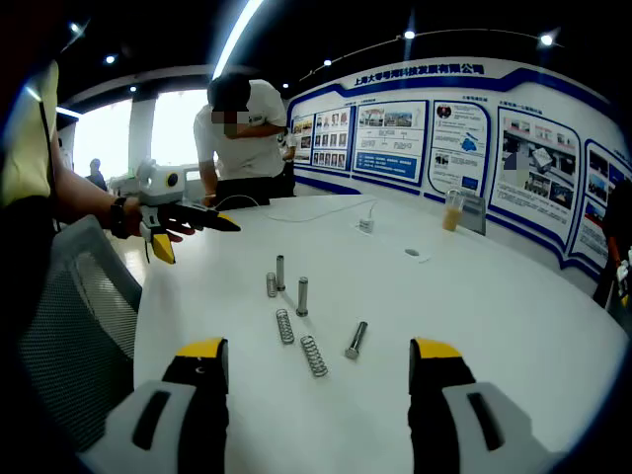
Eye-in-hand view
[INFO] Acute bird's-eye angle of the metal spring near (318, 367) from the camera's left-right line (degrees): 71°
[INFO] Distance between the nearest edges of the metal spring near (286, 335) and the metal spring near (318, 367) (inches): 0.4 inches
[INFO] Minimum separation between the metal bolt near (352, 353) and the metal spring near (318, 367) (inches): 1.0 inches
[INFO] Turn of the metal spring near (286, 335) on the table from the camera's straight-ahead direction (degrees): 19°
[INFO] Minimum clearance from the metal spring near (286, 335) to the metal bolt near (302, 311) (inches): 0.6 inches
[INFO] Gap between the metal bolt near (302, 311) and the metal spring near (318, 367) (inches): 1.7 inches
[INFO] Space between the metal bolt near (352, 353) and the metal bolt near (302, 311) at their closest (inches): 2.9 inches
